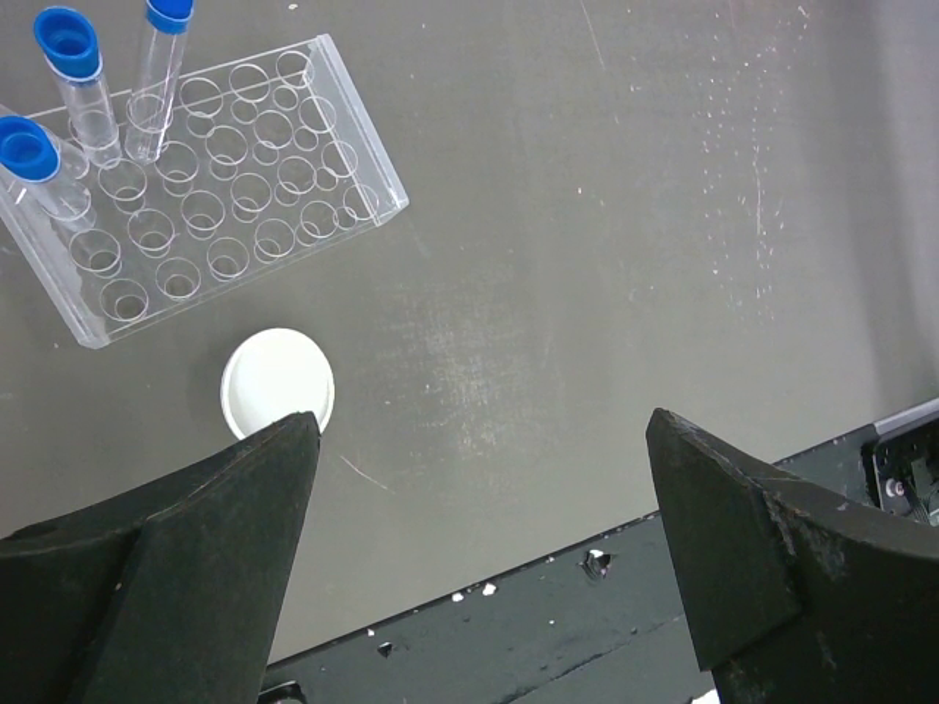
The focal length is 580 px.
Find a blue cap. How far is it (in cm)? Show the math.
Location: (27, 153)
Endpoints: (30, 121), (30, 181)
Span in pixels = 181 - 121 = 60 px
Real span ≈ 1.6 cm
Depth = focal length × real span / span in pixels = 580 × 1.6 / 60 = 15.5 cm
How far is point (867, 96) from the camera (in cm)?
44.5
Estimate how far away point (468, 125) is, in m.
0.294
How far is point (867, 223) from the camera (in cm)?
44.0
